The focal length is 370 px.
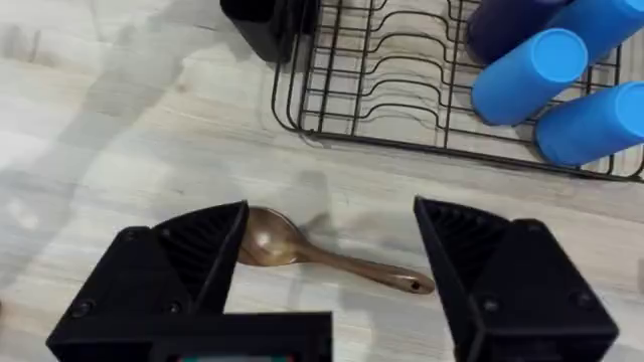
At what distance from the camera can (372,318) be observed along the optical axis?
0.422 metres

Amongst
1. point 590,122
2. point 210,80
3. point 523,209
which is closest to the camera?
point 590,122

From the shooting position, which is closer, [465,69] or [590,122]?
[590,122]

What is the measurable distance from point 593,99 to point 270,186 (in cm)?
34.5

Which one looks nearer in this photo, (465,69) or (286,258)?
(286,258)

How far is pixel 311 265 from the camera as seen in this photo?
1.414ft

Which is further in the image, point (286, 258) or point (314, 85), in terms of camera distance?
point (314, 85)

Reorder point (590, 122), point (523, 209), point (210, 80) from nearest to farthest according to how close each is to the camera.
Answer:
point (590, 122) < point (523, 209) < point (210, 80)

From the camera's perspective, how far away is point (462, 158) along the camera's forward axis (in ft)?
1.448

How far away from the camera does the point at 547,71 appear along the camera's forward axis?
0.324 metres

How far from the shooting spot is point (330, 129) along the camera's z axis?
450mm

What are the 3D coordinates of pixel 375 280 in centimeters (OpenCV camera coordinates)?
(5.5, 11.7, 41.1)

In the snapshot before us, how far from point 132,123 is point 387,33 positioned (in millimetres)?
338

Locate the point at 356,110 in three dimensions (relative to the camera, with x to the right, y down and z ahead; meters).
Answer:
(0.036, -0.079, 0.443)

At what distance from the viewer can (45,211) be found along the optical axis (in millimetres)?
448

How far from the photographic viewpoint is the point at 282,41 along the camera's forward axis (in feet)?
1.252

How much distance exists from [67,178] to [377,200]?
380 mm

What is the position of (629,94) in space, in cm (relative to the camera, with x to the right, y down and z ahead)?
(26.6, -7.2, 32.3)

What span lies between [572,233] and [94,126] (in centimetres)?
59.1

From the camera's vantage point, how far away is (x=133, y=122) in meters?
0.459

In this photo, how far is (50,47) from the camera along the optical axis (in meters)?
0.474

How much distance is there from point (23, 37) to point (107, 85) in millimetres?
133

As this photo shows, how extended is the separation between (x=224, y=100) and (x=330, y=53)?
144 millimetres
